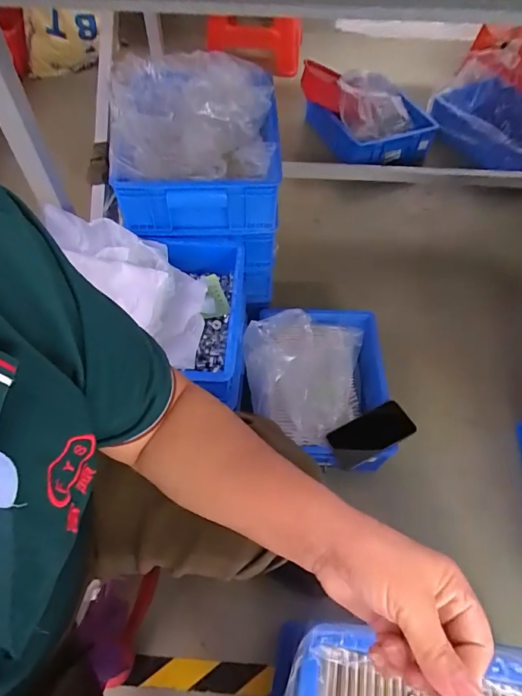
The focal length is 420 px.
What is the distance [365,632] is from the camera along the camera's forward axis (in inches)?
14.66

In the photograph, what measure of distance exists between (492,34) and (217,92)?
5.341ft

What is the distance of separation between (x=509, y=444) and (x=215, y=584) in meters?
0.733

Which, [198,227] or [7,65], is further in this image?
[198,227]

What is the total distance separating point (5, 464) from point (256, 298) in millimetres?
799

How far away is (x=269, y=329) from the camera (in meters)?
0.728

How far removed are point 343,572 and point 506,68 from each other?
77.83 inches

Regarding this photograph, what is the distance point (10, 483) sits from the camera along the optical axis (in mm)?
185

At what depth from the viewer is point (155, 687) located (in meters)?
0.659

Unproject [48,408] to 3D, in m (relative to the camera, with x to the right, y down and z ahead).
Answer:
(-0.119, 0.034, 0.228)

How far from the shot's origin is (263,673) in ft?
2.220

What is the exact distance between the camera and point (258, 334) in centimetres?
72.6

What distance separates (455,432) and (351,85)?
1.144 metres

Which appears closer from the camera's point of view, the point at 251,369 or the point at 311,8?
the point at 311,8

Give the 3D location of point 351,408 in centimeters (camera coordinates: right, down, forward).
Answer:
(17.9, 12.1, 82.8)

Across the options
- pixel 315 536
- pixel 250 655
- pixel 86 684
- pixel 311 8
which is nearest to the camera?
pixel 315 536

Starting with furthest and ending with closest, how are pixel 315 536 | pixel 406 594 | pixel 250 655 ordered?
pixel 250 655
pixel 315 536
pixel 406 594

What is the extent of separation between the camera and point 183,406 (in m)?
0.381

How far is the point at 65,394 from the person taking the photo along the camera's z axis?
0.774ft

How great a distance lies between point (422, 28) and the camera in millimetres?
1796

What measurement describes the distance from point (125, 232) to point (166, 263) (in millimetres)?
84

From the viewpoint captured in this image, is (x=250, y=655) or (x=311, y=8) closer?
(x=311, y=8)

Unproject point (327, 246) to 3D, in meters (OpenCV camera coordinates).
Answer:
(0.198, -0.305, 1.262)
